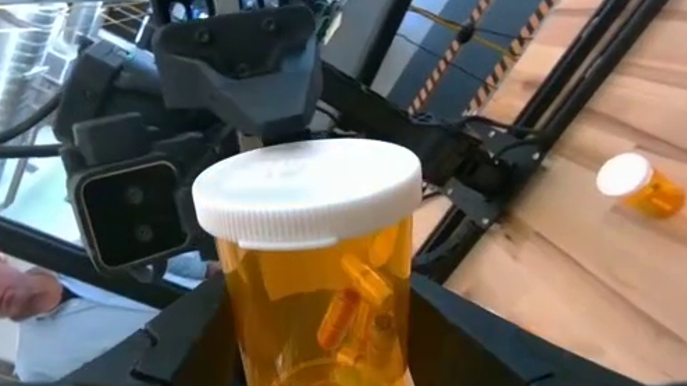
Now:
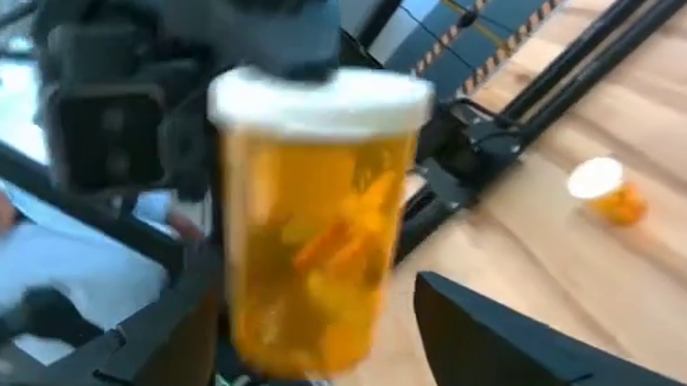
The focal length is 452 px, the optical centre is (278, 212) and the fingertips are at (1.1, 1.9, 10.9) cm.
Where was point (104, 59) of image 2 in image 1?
[120, 142]
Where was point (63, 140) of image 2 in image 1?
[90, 222]
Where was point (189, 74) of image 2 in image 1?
[194, 144]
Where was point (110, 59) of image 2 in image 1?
[124, 141]
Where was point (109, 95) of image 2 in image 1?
[127, 172]
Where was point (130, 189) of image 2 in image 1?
[155, 257]
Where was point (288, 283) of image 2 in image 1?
[310, 361]
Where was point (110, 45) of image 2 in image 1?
[123, 129]
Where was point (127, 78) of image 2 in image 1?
[141, 156]
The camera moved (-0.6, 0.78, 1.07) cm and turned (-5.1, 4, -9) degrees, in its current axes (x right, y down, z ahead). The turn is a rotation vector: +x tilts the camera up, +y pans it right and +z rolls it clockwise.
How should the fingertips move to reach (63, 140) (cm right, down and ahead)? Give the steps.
In image 1: (90, 222)
Lens distortion: small
Corrected for the turn = (90, 222) rotated by (5.1, -4, 9) degrees = (55, 148)
Parallax in x = 55 - 63 = -8 px, too small to triangulate
Depth ≈ 17.1 cm
Right of the camera = (x - centre x) · depth / focal length = (63 - 278) · 17.1 / 452 = -8.1 cm
Down from the camera = (y - centre y) · depth / focal length = (140 - 212) · 17.1 / 452 = -2.7 cm
Offset = (right, down, depth) - fingertips = (-8.1, -2.7, 17.1) - (1.1, 1.9, 10.9) = (-9.2, -4.6, 6.2) cm
Between the fingers? no
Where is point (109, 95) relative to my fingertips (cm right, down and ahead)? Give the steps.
In image 1: (127, 172)
Lens distortion: small
Corrected for the turn = (127, 172) rotated by (5.1, -4, 9) degrees = (100, 103)
Parallax in x = 100 - 109 = -9 px, too small to triangulate
Depth ≈ 17.4 cm
Right of the camera = (x - centre x) · depth / focal length = (109 - 278) · 17.4 / 452 = -6.5 cm
Down from the camera = (y - centre y) · depth / focal length = (95 - 212) · 17.4 / 452 = -4.5 cm
Offset = (right, down, depth) - fingertips = (-6.5, -4.5, 17.4) - (1.1, 1.9, 10.9) = (-7.6, -6.4, 6.5) cm
Between the fingers? no
